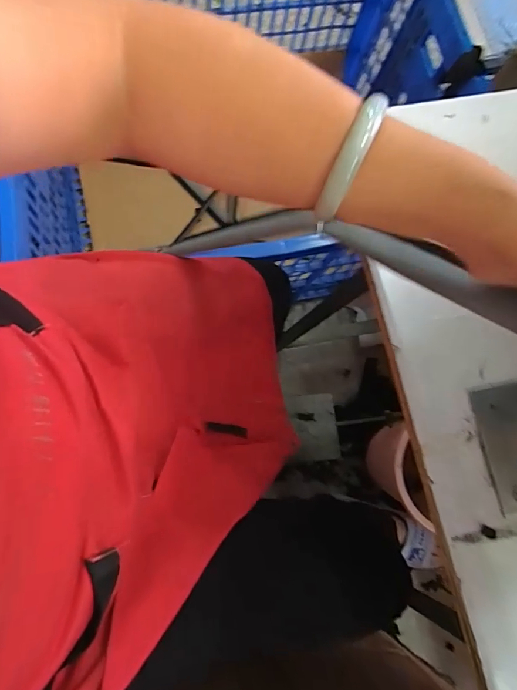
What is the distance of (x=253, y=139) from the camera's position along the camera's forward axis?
9.28 inches

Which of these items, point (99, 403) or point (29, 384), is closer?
point (29, 384)

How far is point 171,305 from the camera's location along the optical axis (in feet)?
1.573

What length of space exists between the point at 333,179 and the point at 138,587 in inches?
13.61

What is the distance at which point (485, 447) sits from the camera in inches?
13.35

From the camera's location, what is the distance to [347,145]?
22.4 cm

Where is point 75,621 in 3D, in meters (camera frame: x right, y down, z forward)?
(-0.132, 0.195, 0.292)

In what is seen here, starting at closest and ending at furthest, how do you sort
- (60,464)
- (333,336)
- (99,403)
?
(60,464) < (99,403) < (333,336)

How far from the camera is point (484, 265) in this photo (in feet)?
0.784

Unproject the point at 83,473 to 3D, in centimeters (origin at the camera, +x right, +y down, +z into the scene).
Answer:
(-13.6, 9.7, 31.1)

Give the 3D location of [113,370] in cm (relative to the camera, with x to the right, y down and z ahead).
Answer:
(-14.7, 2.6, 40.8)

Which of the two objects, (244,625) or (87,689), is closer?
(87,689)

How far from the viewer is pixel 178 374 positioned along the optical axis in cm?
47.5

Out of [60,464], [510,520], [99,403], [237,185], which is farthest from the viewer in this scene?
[99,403]

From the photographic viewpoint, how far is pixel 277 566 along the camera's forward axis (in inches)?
18.54

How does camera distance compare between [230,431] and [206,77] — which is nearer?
[206,77]

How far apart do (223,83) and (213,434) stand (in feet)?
1.300

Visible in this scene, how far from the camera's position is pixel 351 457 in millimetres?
994

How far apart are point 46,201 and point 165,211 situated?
446 millimetres

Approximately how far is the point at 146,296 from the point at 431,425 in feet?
1.017

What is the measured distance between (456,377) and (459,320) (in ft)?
0.148

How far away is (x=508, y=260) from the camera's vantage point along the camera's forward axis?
227 millimetres

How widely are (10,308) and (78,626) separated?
27.0 cm
